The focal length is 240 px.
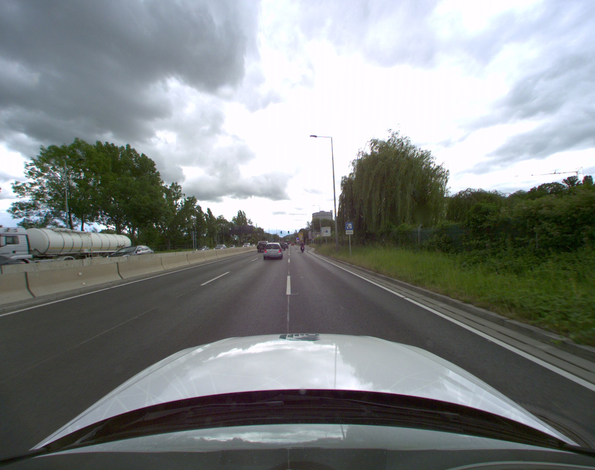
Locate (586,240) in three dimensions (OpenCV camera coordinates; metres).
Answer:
(6.90, 0.13, 5.88)

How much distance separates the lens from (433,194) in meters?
24.4

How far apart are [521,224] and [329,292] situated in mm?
7457

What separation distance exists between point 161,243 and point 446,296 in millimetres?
77020

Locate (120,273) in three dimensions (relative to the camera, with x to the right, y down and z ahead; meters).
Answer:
(-7.63, 1.65, 10.45)

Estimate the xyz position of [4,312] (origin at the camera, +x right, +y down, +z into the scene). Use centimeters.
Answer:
(-684, 179, 560)

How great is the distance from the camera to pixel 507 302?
4803 mm

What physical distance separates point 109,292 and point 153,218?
110ft

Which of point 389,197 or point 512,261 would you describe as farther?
point 389,197

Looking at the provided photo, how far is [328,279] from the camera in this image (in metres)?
9.96

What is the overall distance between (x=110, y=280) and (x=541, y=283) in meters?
13.6

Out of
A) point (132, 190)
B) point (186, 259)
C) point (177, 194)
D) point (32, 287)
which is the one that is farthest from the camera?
point (177, 194)

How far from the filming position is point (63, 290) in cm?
761

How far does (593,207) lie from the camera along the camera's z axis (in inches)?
263

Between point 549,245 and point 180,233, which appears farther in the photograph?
point 180,233

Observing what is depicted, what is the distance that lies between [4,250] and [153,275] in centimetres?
1311

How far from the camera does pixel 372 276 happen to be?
34.7 feet

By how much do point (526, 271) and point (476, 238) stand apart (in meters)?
5.13

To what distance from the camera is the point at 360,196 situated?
24.2 meters

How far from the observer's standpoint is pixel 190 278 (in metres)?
10.9

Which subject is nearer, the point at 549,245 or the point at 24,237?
the point at 549,245

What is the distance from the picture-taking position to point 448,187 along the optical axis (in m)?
26.3

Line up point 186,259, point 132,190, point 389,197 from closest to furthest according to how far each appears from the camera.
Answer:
point 186,259 < point 389,197 < point 132,190
